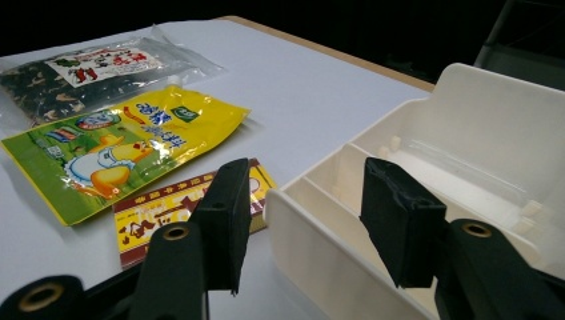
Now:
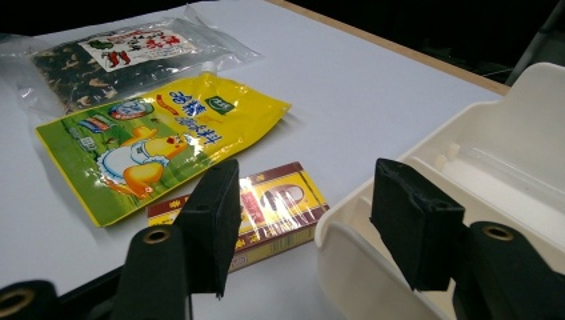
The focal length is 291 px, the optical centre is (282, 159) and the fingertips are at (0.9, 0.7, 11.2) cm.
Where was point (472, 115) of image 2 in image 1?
[407, 111]
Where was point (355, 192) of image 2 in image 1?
[301, 175]
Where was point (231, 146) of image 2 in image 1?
[195, 148]
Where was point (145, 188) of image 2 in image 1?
[113, 190]
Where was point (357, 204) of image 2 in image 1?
[301, 185]
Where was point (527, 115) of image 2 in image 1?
[451, 108]
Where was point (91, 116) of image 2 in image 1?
[58, 128]
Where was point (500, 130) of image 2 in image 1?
[432, 122]
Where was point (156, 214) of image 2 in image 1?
[123, 209]
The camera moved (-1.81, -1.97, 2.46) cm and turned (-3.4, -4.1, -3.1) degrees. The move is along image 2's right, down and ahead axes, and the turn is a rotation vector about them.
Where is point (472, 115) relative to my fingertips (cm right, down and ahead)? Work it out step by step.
Same point in image 1: (407, 111)
Lens distortion: small
Without the rotation = (407, 111) rotated by (3.4, 4.1, 3.1) degrees = (437, 99)
Disparity in x = 437 - 472 = -35 px
Pixels from centre = 437 - 282 = 155 px
Depth = (focal length * move right - pixels from centre * move ahead) / disparity = (291 * (-1.81) - 155 * 2.46) / (-35) = (-526.71 - 381.3) / (-35) = -908.01 / (-35) = 25.9 cm
Right of the camera ~ 17.1 cm
Down from the camera ~ -4.0 cm
Offset = (right, down, depth) - fingertips = (17.1, -4.0, 25.9) - (0.9, 0.7, 11.2) = (16.2, -4.7, 14.7) cm
Between the fingers? no
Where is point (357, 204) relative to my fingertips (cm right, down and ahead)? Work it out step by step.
Same point in image 1: (301, 185)
Lens distortion: small
Without the rotation = (301, 185) rotated by (3.4, 4.1, 3.1) degrees = (321, 169)
Disparity in x = 321 - 357 = -36 px
Pixels from centre = 321 - 282 = 39 px
Depth = (focal length * move right - pixels from centre * move ahead) / disparity = (291 * (-1.81) - 39 * 2.46) / (-36) = (-526.71 - 95.94) / (-36) = -622.65 / (-36) = 17.3 cm
Right of the camera = (x - centre x) * depth / focal length = (357 - 282) * 17.3 / 291 = 4.5 cm
Down from the camera = (y - centre y) * depth / focal length = (204 - 159) * 17.3 / 291 = 2.7 cm
Offset = (right, down, depth) - fingertips = (4.5, 2.7, 17.3) - (0.9, 0.7, 11.2) = (3.6, 2.0, 6.1) cm
Between the fingers? no
